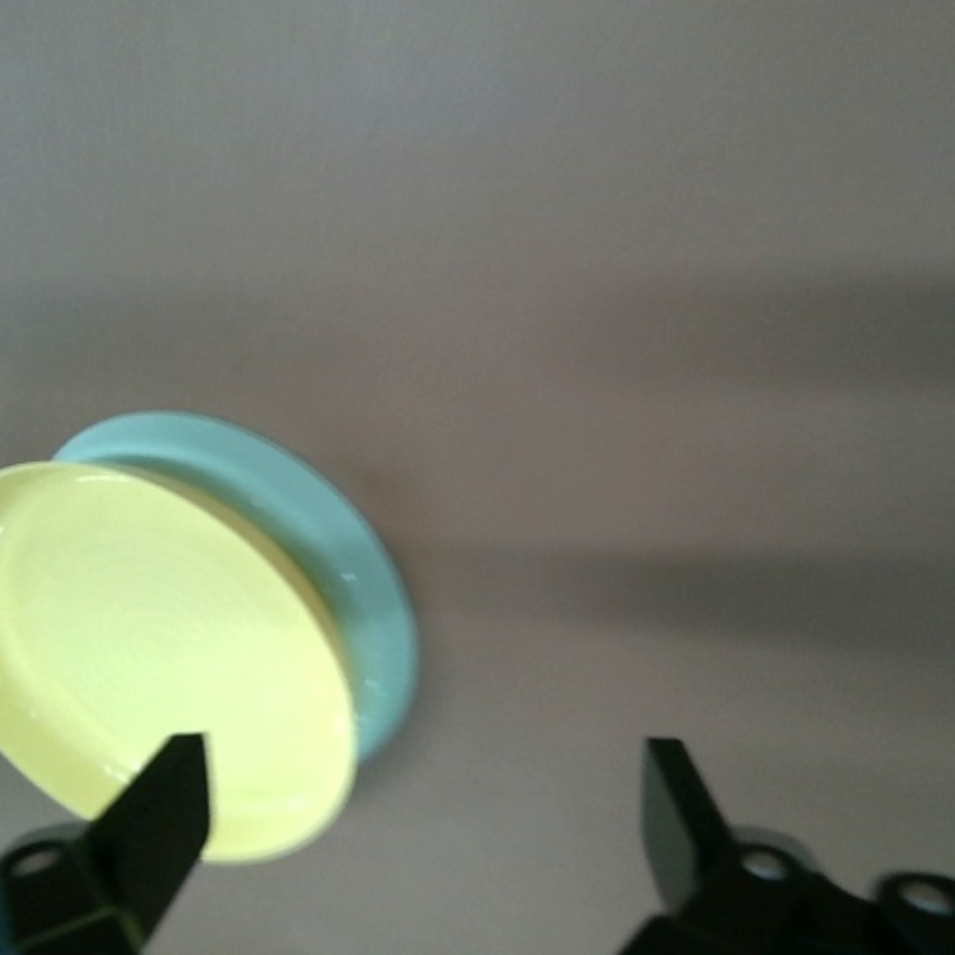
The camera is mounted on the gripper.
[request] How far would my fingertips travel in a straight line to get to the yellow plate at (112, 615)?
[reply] 21.4 centimeters
